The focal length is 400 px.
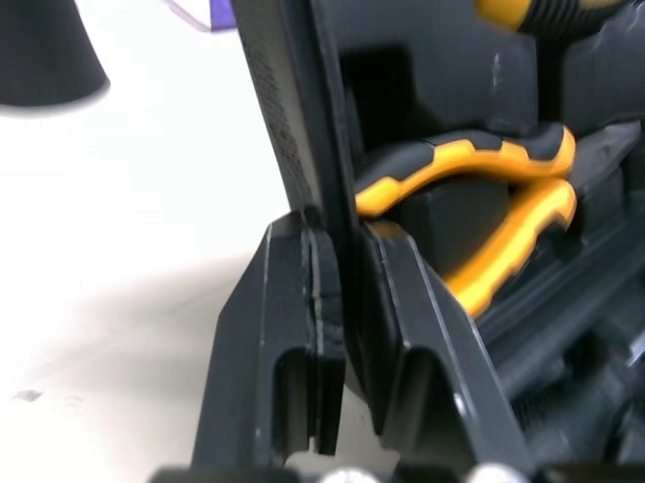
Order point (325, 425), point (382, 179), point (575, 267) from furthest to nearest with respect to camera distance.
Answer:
point (575, 267) → point (382, 179) → point (325, 425)

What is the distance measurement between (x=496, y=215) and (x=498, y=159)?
1.6cm

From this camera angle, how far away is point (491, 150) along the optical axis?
9.7 centimetres

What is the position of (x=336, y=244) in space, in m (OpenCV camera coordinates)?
(0.003, 0.000, 0.076)

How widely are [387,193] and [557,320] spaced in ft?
0.246

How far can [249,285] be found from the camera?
0.216 feet

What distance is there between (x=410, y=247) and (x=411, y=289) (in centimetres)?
1.0

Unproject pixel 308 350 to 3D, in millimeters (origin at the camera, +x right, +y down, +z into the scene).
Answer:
(-2, 16, 56)

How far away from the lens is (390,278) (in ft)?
0.212

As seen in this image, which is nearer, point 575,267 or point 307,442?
point 307,442

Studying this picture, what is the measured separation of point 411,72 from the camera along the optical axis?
83mm

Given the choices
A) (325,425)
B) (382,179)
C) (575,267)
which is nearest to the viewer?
(325,425)

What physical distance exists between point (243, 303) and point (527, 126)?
0.304 feet

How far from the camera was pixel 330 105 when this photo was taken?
0.220 feet

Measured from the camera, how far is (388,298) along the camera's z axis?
0.063 meters

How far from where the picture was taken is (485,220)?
10.3cm

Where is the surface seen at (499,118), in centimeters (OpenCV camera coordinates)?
(4.6, -3.2, 10.1)

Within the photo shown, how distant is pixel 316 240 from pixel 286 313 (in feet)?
0.051

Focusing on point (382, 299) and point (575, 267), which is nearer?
point (382, 299)

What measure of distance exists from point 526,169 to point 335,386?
0.083 meters

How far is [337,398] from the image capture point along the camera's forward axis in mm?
60

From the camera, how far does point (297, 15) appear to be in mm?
64

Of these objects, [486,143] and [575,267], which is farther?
[575,267]
